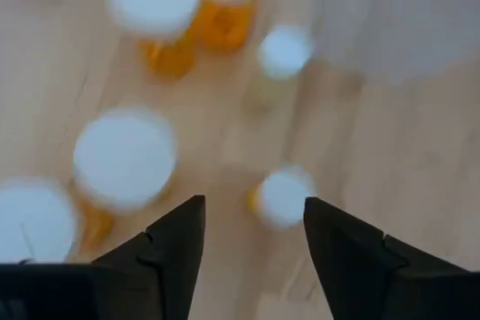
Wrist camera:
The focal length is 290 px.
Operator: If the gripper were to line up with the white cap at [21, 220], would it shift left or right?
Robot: left
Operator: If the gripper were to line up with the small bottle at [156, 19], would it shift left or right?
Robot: left
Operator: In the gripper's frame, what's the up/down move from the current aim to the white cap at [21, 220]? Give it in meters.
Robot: down 0.008
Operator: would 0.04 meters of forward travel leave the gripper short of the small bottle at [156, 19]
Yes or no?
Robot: Yes
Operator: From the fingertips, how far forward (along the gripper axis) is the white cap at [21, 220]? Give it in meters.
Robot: 0.007
